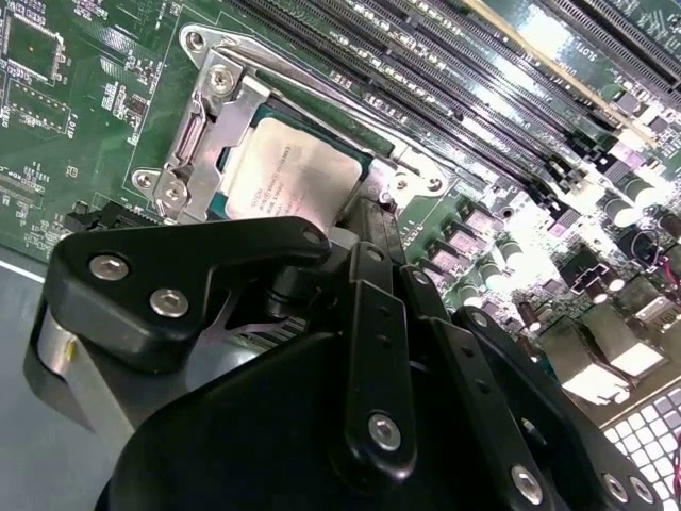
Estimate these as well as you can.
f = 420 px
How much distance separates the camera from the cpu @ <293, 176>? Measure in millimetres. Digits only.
149
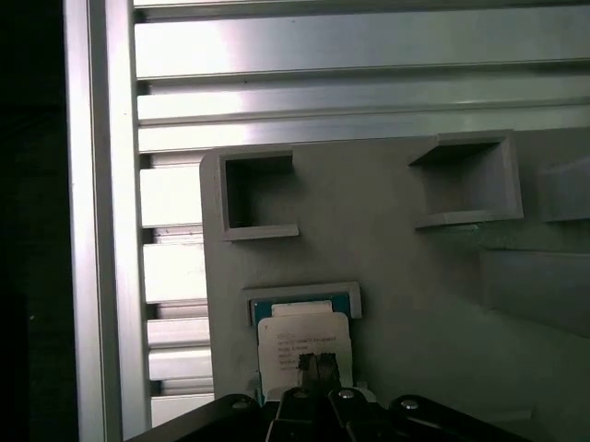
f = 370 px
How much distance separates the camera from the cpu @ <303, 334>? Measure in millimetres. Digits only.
170
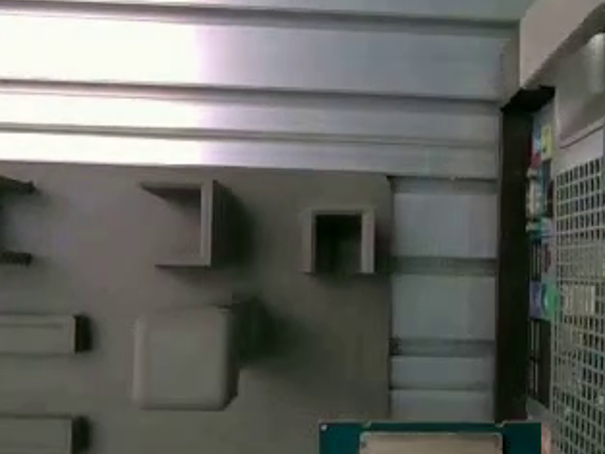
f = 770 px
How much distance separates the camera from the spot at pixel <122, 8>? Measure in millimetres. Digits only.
386
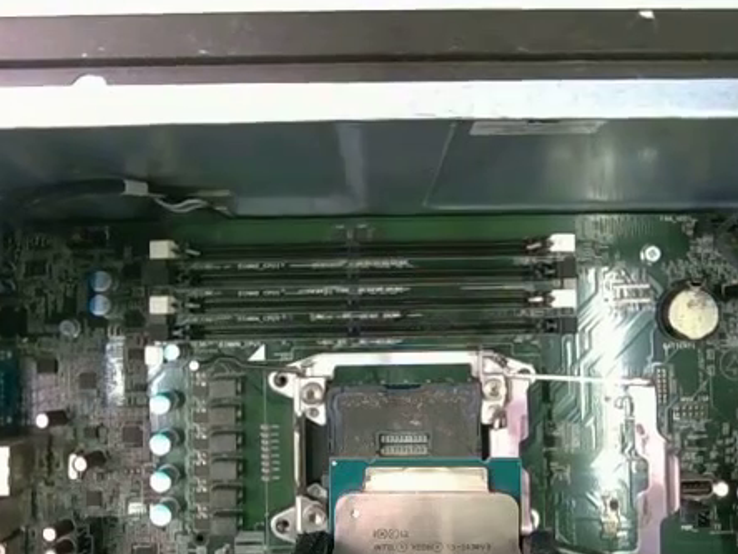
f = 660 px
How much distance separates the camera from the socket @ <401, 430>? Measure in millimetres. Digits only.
251
